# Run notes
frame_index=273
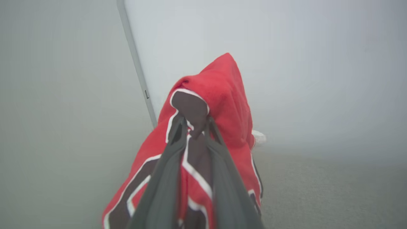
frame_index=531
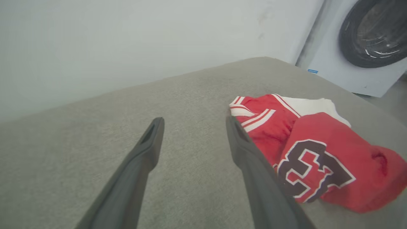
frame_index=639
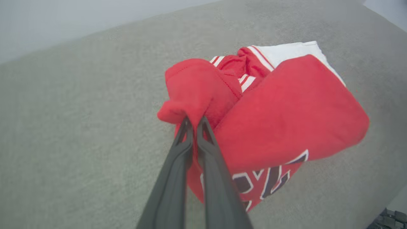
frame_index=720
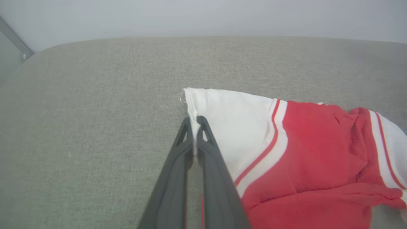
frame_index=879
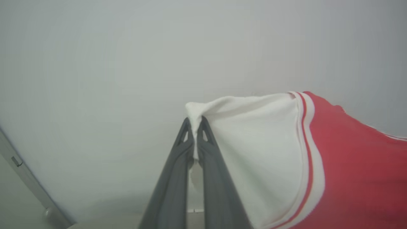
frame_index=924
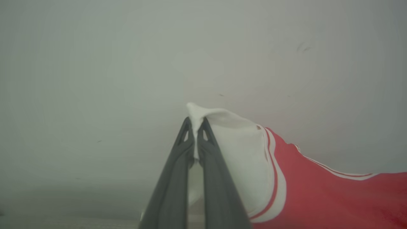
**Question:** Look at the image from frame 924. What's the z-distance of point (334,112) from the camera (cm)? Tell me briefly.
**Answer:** Estimated at 26.1 cm.

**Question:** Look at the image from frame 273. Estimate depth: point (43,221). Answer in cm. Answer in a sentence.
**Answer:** Its depth is about 30.7 cm.

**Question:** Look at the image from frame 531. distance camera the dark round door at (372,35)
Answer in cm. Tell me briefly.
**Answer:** Somewhere near 83.8 cm.

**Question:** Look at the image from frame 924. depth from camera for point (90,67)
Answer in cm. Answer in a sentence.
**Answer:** It's about 22.9 cm away.

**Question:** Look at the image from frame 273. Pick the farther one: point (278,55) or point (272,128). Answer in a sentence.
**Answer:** That would be point (272,128).

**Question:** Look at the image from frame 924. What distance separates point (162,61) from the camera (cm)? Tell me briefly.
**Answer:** About 22.7 cm.

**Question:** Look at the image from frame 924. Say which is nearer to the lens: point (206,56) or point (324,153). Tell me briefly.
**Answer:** Closer: point (206,56)

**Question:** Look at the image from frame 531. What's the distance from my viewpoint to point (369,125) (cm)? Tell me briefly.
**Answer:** 32.3 cm or so.

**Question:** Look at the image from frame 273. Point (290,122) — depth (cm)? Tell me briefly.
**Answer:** 51.0 cm, roughly.

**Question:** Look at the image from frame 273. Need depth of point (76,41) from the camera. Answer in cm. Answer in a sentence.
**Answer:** Its depth is about 35.5 cm.

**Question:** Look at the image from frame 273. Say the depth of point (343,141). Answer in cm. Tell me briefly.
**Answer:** 48.0 cm from the camera.

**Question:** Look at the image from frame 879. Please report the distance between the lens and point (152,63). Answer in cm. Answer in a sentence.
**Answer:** It's roughly 31.1 cm from the lens.

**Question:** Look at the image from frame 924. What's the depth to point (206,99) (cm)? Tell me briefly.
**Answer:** Around 25.2 cm.

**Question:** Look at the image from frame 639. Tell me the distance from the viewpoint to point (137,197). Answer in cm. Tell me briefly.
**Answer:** Around 17.0 cm.

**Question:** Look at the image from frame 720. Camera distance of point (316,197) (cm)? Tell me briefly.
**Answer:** Roughly 14.8 cm from the viewpoint.

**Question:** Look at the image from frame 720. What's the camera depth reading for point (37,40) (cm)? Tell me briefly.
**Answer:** 46.2 cm or so.

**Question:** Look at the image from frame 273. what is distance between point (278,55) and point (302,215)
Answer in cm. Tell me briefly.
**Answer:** 38.0 cm or so.

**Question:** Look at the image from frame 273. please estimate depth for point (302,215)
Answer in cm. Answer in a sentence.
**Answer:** I'd estimate 27.8 cm.

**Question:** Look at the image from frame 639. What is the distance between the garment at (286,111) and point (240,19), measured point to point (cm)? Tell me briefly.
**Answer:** 29.3 cm

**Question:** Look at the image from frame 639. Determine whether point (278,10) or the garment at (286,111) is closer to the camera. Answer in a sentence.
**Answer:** The garment at (286,111) is nearer.

